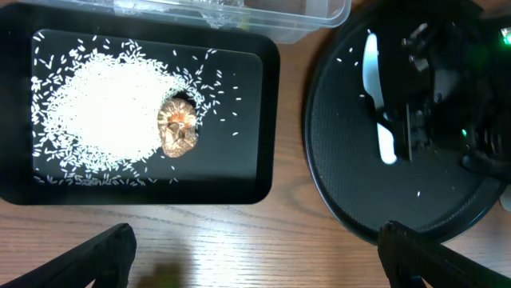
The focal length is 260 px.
The shallow black rectangular tray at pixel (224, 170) lies roughly 0.23 m from the fingertips.
